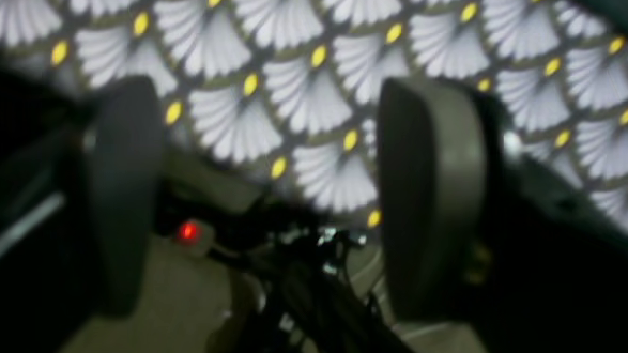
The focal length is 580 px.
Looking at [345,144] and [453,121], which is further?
[345,144]

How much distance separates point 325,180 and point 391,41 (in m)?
0.053

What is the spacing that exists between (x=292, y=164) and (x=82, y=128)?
0.381 ft

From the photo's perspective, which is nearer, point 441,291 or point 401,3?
point 441,291

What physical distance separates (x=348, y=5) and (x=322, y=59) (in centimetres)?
2.0

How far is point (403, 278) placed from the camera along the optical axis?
98mm

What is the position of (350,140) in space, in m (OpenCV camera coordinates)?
(0.012, -0.012, 0.200)

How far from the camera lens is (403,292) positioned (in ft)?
0.321

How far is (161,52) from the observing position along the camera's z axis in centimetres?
18.0

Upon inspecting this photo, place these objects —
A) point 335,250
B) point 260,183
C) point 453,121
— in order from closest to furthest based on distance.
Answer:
point 453,121 → point 260,183 → point 335,250

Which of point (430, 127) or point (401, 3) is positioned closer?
point (430, 127)

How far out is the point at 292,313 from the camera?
811 mm

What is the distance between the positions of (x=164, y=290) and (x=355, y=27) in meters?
0.843

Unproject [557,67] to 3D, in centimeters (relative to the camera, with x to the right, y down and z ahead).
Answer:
(8.8, -4.0, 21.7)

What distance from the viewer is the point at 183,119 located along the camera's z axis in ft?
0.604

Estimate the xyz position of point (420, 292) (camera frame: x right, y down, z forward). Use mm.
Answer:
(17, 18, 94)

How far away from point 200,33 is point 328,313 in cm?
56.1

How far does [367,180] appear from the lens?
0.668 ft

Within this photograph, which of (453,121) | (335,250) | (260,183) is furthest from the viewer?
(335,250)

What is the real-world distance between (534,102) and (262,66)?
10.1cm

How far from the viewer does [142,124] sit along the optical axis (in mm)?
101

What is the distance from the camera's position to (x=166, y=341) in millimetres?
970

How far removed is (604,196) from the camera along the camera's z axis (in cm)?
22.8
